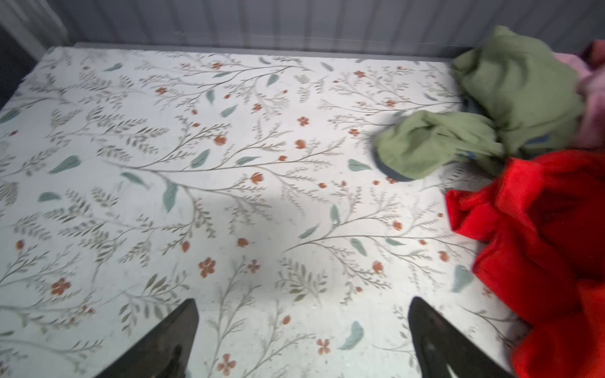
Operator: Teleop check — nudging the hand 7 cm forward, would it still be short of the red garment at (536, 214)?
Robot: Yes.
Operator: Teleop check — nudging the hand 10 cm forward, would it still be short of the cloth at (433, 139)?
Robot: Yes.
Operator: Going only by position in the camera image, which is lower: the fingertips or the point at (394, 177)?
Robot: The fingertips.
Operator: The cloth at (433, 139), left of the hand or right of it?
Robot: Right.
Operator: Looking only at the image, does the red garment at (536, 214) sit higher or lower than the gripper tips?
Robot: Higher.
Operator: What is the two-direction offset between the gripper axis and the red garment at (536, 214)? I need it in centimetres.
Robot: Right by 24.8 cm / down by 3.4 cm.
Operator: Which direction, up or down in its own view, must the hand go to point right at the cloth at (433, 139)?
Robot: Up.
